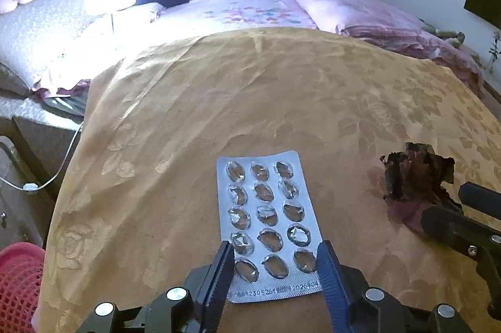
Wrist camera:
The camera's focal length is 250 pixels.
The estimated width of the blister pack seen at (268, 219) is 5.7 cm.
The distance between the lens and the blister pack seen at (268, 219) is 14.3 cm.
